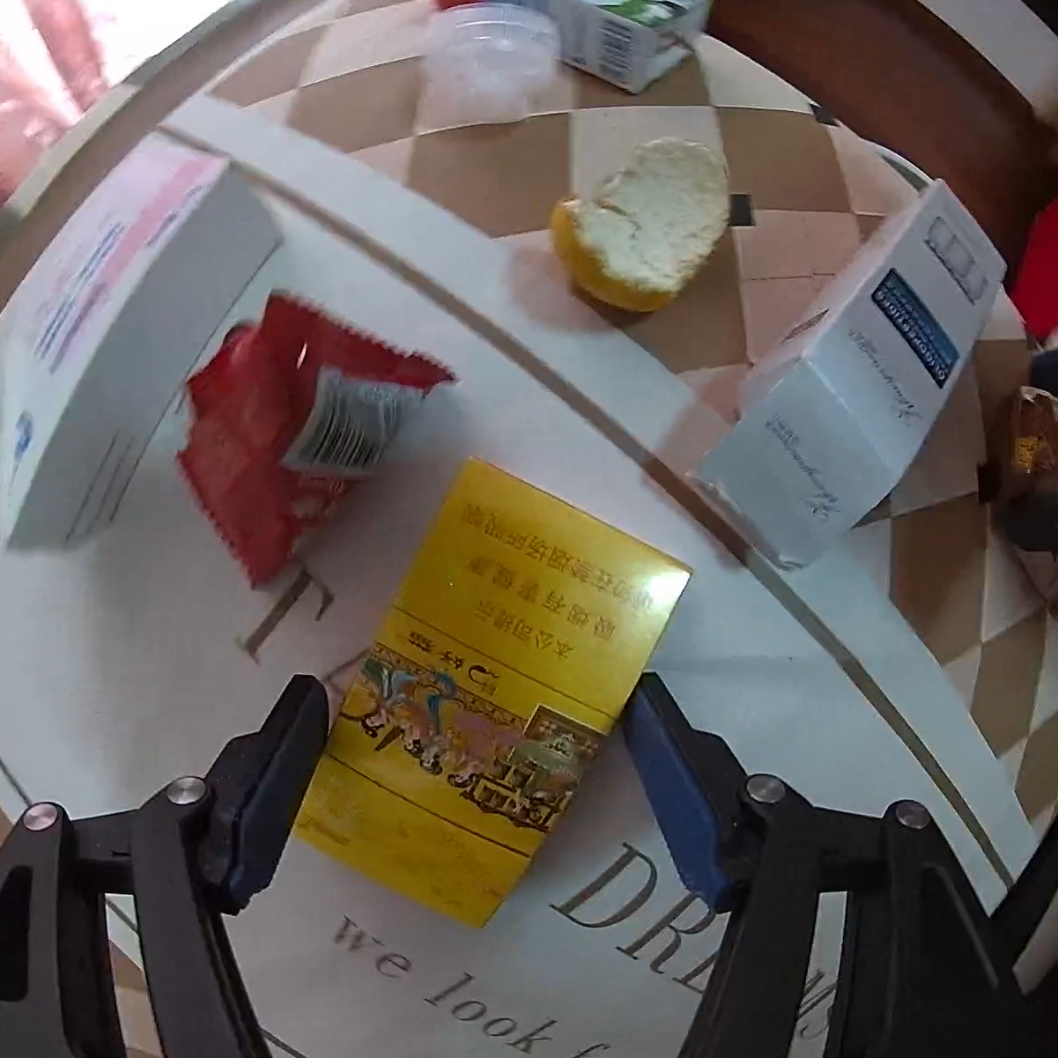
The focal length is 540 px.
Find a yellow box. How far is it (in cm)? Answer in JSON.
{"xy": [521, 632], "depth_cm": 10.6}
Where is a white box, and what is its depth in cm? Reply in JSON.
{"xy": [109, 321], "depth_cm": 10.0}
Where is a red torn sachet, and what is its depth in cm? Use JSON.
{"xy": [300, 401], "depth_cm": 9.5}
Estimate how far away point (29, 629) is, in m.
0.13
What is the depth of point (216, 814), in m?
0.07
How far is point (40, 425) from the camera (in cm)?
10.0
